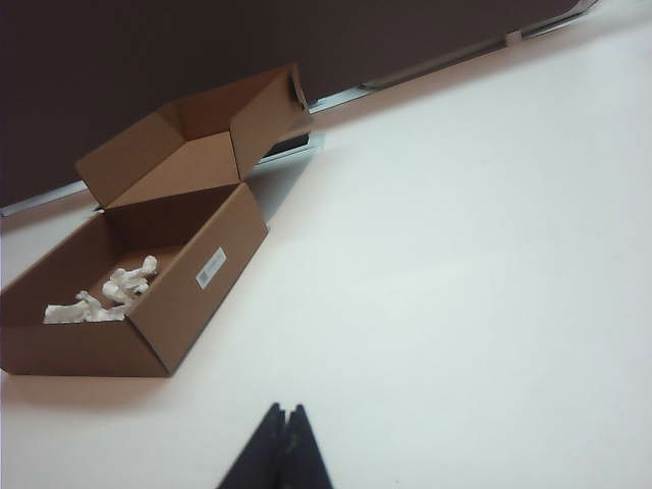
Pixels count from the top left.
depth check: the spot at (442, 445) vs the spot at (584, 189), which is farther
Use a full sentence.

Of the spot at (442, 445) and the spot at (584, 189), the one with the larger depth is the spot at (584, 189).

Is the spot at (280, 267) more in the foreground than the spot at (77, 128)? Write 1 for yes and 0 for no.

1

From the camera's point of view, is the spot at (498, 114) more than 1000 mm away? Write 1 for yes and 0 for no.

0

